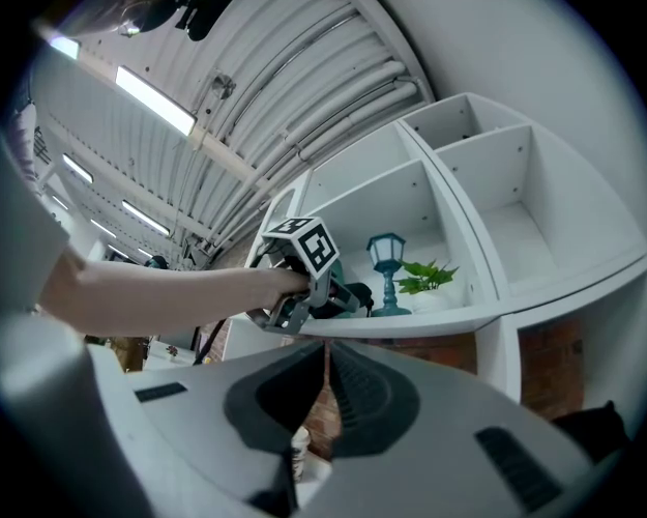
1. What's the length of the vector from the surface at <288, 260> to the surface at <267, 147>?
171.2 centimetres.
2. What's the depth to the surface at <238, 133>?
125.0 centimetres.
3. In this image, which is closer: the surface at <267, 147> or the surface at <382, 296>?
The surface at <382, 296>.
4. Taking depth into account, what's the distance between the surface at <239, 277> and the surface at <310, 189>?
52.3 centimetres.
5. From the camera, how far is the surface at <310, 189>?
60.1 centimetres.
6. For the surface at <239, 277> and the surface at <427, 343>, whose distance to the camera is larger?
The surface at <427, 343>.
